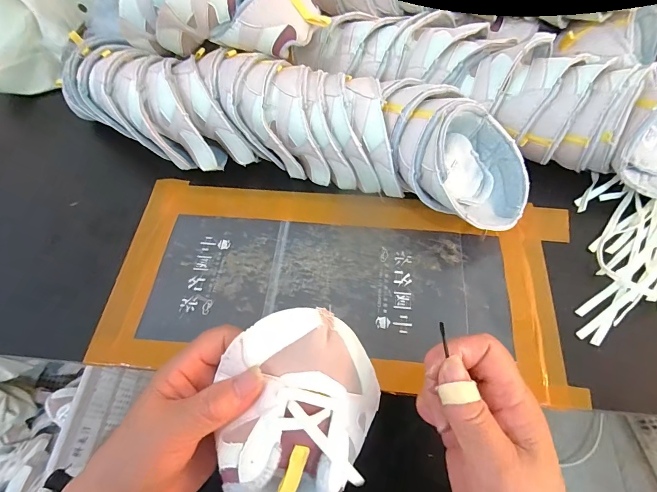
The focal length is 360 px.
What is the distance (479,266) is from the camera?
362 mm

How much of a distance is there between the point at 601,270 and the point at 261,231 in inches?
13.60

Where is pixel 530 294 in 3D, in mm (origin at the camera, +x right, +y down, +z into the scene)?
(195, 47, 344)

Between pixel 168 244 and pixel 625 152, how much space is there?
481mm

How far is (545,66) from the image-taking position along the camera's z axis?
13.71 inches

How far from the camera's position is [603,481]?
0.869 m

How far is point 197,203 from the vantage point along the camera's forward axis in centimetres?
42.6

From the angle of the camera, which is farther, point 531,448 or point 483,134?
point 483,134

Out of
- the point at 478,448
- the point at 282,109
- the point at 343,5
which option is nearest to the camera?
the point at 478,448

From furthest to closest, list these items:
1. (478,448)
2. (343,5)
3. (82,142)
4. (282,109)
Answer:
1. (82,142)
2. (343,5)
3. (282,109)
4. (478,448)

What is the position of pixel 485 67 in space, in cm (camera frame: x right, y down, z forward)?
(16.1, -18.4, 36.7)

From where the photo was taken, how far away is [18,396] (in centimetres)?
86.9

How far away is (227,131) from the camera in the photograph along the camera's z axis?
0.383m

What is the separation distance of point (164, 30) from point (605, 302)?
51.0 centimetres

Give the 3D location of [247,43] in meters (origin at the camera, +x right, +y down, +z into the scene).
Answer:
(-0.082, -0.205, 0.362)

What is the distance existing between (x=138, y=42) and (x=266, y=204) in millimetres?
222

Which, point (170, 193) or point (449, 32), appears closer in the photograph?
point (449, 32)

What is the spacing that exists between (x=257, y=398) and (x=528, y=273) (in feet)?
0.936

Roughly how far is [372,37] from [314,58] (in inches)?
2.65

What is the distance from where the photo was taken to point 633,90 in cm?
34.0

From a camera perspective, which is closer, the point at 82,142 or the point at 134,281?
the point at 134,281

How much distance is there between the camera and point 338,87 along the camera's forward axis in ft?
1.153

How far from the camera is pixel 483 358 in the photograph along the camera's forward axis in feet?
0.719
